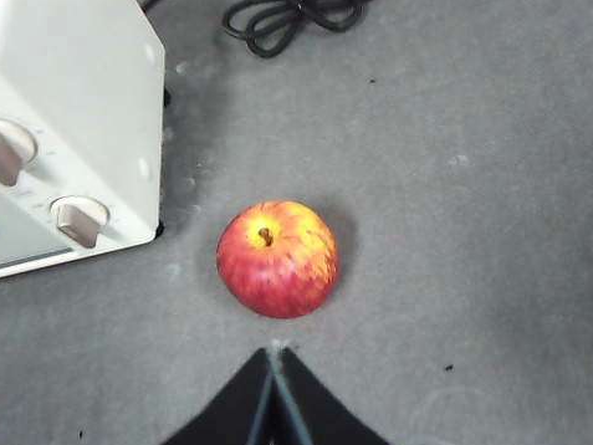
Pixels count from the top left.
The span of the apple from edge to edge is 7.5 cm.
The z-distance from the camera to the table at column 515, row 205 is 37.8 cm.
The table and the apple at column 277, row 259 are 16.9 cm apart.
